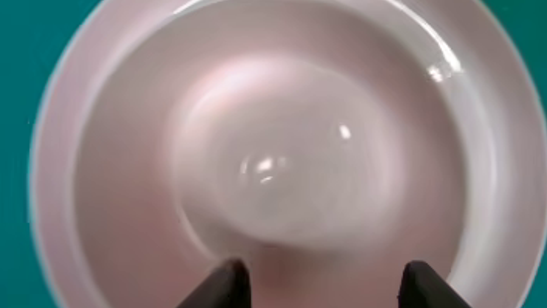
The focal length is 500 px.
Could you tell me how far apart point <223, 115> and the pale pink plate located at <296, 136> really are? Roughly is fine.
About 3 cm
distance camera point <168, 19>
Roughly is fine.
About 19 cm
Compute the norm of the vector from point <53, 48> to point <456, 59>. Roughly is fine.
About 16 cm
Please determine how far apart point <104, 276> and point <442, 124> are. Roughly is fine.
About 14 cm
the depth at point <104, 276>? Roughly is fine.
About 20 cm
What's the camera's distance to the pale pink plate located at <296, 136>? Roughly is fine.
About 20 cm
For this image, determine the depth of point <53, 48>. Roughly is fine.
About 21 cm
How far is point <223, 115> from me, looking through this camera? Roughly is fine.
About 20 cm
